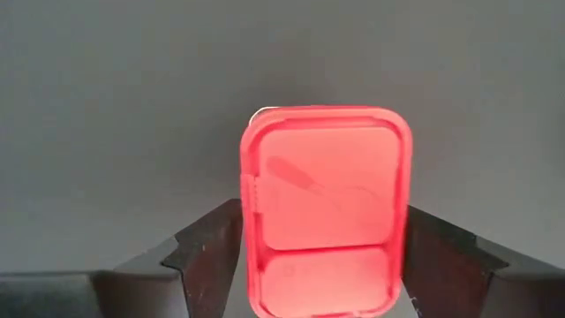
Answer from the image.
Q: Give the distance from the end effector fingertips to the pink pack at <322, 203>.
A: Around 33 mm, I'd say.
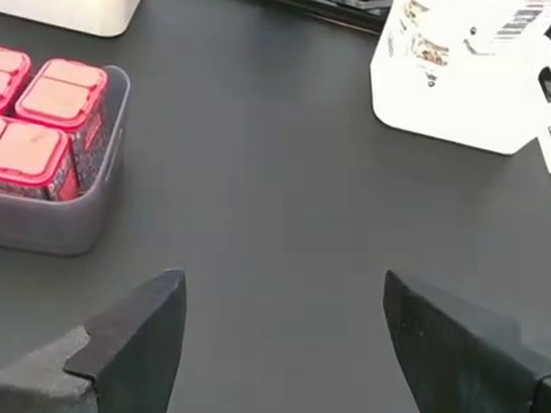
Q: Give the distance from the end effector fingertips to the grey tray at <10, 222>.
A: Around 249 mm, I'd say.
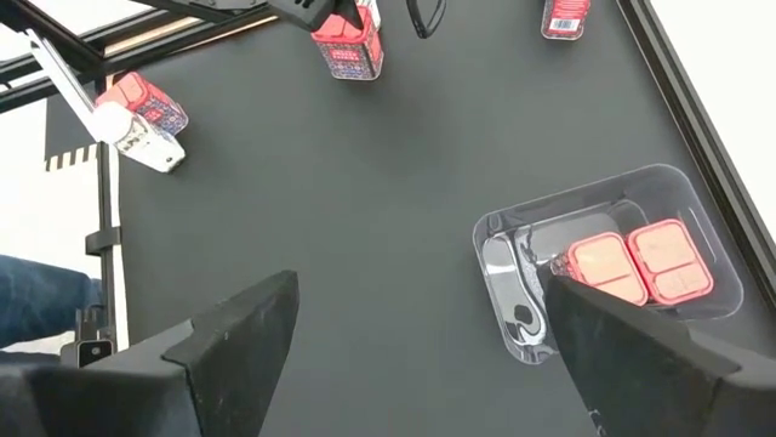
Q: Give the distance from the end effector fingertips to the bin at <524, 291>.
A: Around 344 mm, I'd say.
